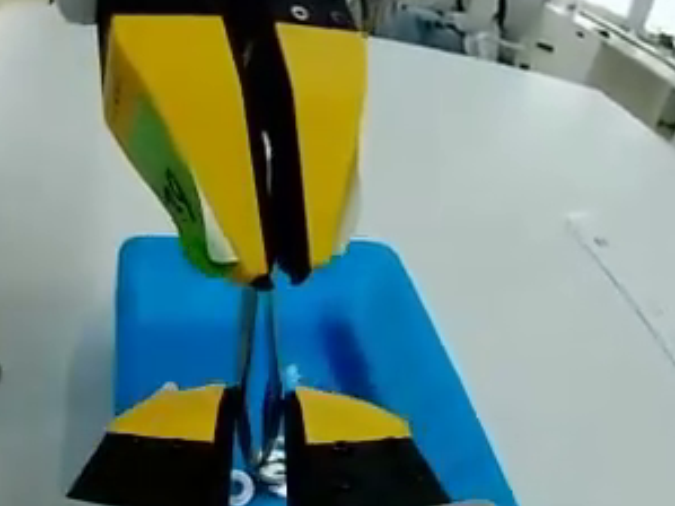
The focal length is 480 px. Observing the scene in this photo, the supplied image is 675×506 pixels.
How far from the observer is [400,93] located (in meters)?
0.531

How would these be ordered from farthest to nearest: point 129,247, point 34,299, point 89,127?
point 89,127 > point 34,299 > point 129,247

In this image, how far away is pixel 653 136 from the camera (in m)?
0.810

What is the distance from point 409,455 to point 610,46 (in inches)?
121.10

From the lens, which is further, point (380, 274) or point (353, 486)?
point (380, 274)

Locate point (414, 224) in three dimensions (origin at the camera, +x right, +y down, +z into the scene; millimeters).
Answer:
(55, -19, 337)

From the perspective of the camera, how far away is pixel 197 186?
0.254 feet

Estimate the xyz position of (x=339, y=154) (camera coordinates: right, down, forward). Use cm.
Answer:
(0.1, -1.8, 8.8)

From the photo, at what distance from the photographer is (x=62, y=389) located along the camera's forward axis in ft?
0.562

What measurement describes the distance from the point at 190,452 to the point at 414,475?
4.0 centimetres

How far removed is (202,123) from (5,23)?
56.0 cm

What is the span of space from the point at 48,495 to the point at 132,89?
153 millimetres

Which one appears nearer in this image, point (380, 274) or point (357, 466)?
point (357, 466)

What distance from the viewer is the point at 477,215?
1.209 feet

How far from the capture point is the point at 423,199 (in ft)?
1.193

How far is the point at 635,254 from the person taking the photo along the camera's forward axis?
0.401 meters

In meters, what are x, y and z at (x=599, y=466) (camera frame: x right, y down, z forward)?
(0.147, 0.122, 0.216)

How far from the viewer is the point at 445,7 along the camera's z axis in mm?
2072

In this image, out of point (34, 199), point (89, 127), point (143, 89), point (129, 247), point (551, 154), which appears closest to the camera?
point (143, 89)

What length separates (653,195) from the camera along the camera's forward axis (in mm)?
543

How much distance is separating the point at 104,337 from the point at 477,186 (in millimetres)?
324

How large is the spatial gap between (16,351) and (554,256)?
1.195ft
